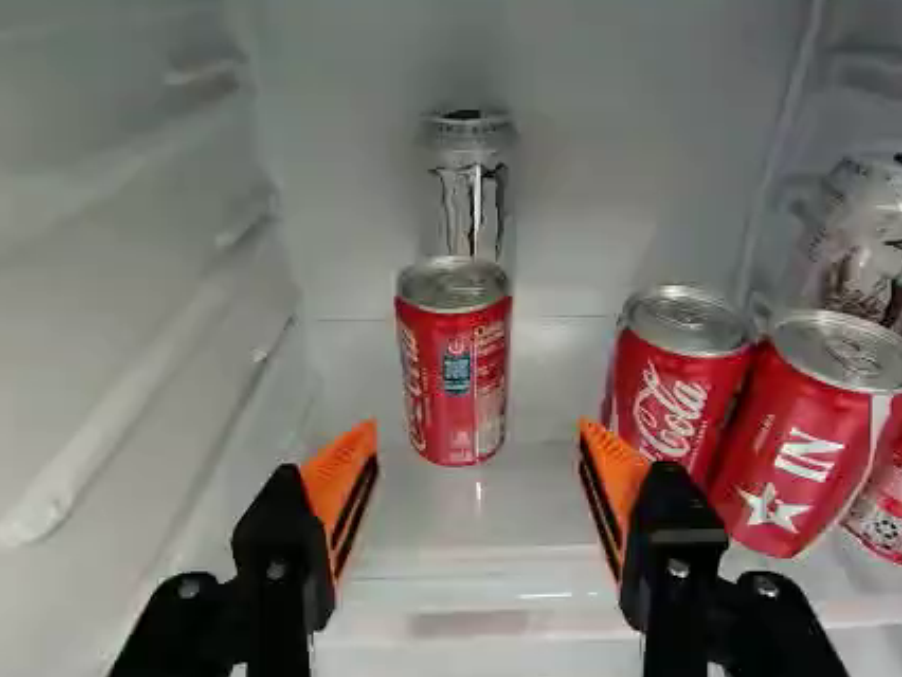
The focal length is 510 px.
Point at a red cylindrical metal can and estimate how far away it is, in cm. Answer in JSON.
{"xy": [837, 381], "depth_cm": 18.2}
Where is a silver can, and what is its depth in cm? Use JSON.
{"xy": [892, 218], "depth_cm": 21.1}
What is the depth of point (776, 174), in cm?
36.6
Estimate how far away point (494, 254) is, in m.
0.335
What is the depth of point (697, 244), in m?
0.401
